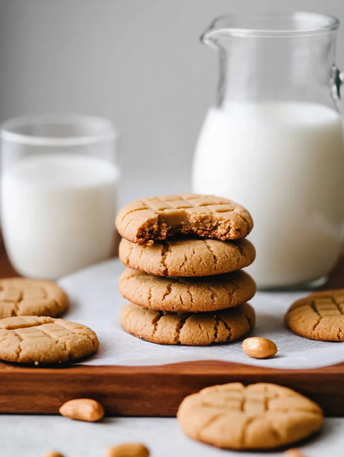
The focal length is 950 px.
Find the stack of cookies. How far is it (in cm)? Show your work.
Location: (186, 269)
Endpoints: (173, 195), (198, 344)
Apparent span = √((198 - 173)² + (344 - 195)²) = 151 px
True span ≈ 7.0 cm
Depth = focal length × true span / apparent span = 950 × 7.0 / 151 = 44.0 cm
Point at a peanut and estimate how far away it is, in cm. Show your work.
Location: (82, 410)
Endpoints: (60, 408), (103, 411)
Apparent span = √((103 - 60)² + (411 - 408)²) = 43 px
True span ≈ 1.9 cm
Depth = focal length × true span / apparent span = 950 × 1.9 / 43 = 42.0 cm
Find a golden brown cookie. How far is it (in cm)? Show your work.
Location: (249, 417)
Endpoints: (177, 415), (322, 417)
Apparent span = √((322 - 177)² + (417 - 415)²) = 145 px
True span ≈ 5.9 cm
Depth = focal length × true span / apparent span = 950 × 5.9 / 145 = 38.7 cm
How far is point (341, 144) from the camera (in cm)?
51.0
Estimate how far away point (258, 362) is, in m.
0.421
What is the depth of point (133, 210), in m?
0.446
